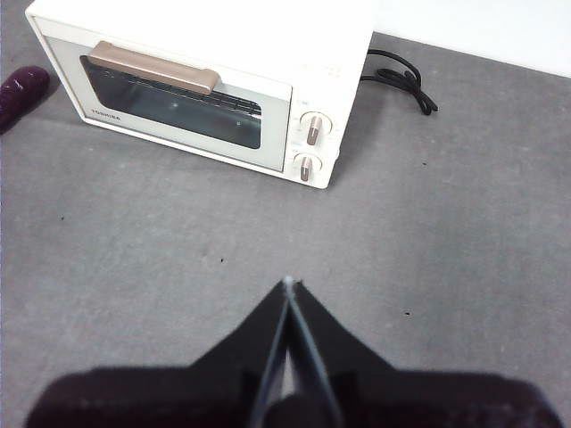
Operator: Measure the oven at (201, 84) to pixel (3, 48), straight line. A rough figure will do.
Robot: Around 0.49 meters.
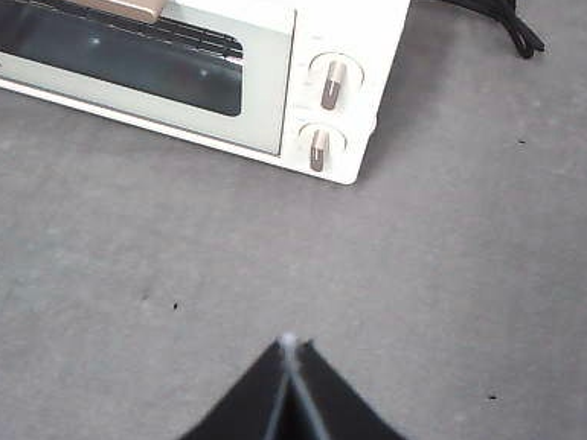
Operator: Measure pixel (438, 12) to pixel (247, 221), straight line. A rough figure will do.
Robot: Around 0.32 meters.
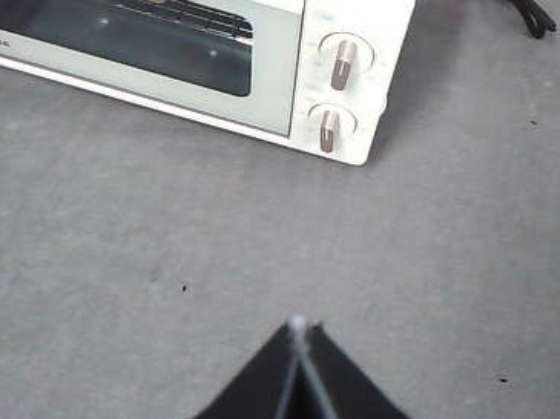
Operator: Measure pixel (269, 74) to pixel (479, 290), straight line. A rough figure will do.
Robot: Around 0.24 meters.
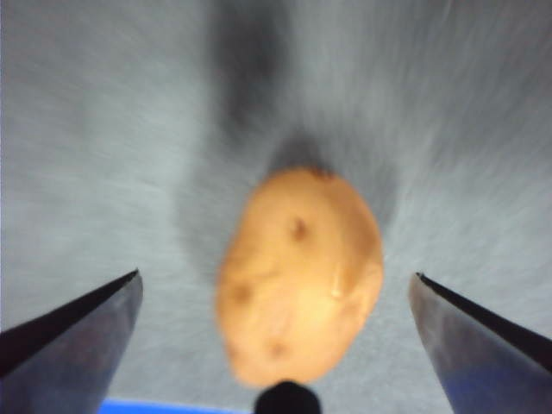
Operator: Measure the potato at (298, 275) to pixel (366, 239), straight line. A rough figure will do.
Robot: Around 0.03 meters.
